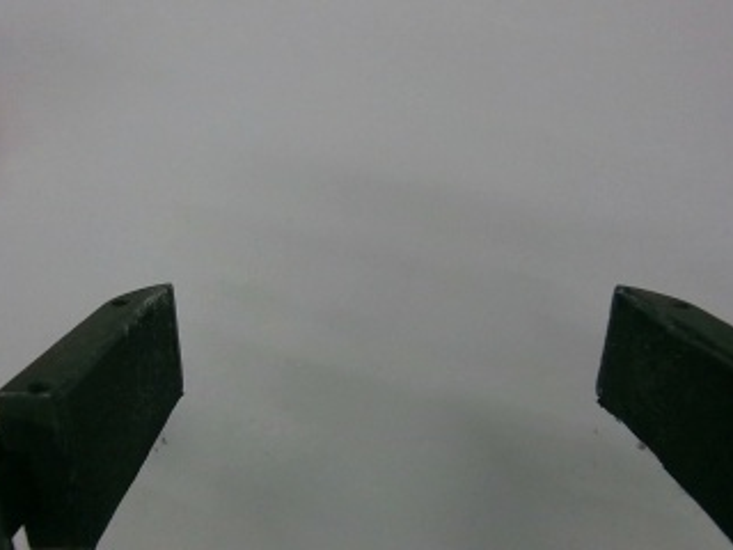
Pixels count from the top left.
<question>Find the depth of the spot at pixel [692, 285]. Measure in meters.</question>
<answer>0.15</answer>
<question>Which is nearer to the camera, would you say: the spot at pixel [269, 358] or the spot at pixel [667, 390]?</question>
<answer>spot at pixel [667, 390]</answer>
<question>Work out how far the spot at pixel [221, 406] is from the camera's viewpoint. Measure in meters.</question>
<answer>0.12</answer>
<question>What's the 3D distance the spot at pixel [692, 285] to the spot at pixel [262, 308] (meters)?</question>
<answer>0.13</answer>
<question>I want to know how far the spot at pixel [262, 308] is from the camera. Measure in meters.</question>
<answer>0.13</answer>
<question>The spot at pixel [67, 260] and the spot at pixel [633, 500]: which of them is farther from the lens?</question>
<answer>spot at pixel [67, 260]</answer>
